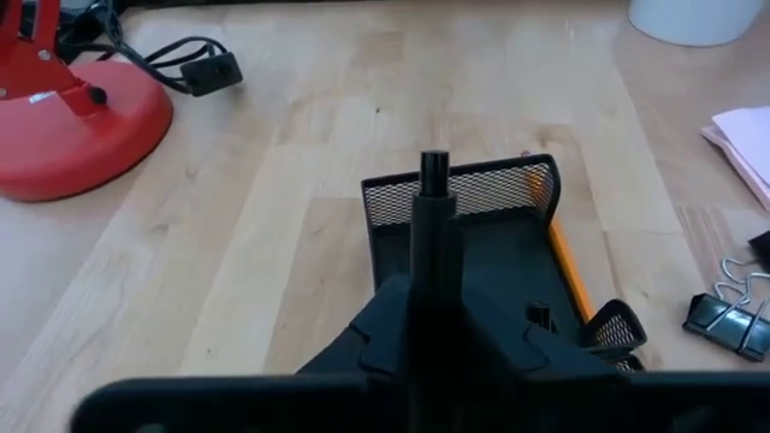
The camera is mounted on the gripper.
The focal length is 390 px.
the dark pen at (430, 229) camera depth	8 centimeters
